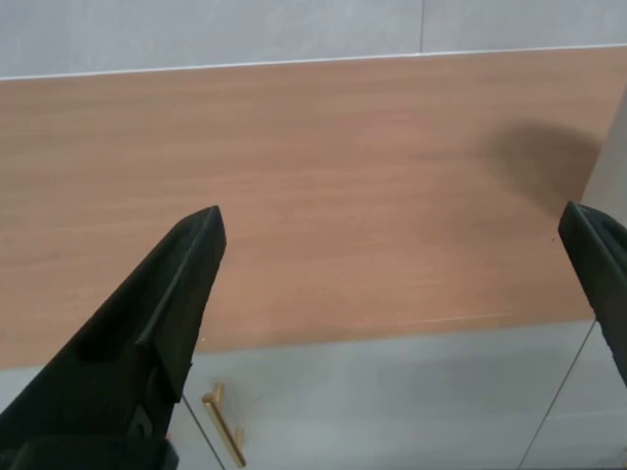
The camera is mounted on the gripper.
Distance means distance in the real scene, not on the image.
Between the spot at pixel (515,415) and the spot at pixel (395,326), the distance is 0.271 meters.
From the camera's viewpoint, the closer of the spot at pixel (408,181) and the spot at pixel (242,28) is the spot at pixel (408,181).
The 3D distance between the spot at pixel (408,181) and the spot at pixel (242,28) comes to 0.433 meters.
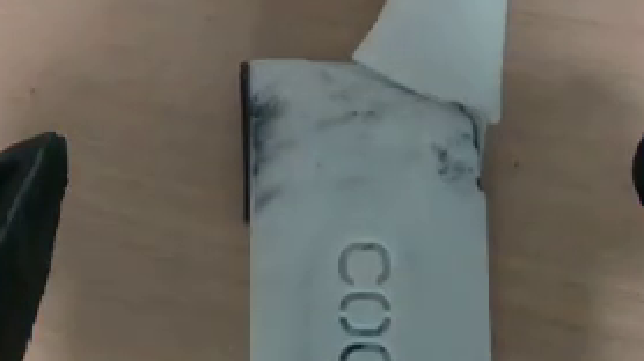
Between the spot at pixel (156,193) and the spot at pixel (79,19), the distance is 0.042 meters.
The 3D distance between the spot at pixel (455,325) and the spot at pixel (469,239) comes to 0.016 meters.
